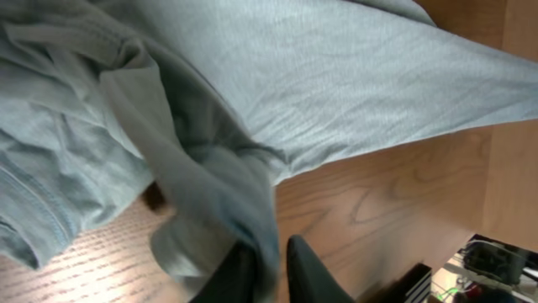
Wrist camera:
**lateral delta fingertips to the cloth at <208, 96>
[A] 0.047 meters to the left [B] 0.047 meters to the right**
[A] 0.047 meters to the left

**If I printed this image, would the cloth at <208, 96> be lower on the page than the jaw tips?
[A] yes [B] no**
[B] no

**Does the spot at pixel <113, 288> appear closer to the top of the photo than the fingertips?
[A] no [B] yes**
[A] no

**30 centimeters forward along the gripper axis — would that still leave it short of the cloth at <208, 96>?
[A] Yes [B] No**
[B] No

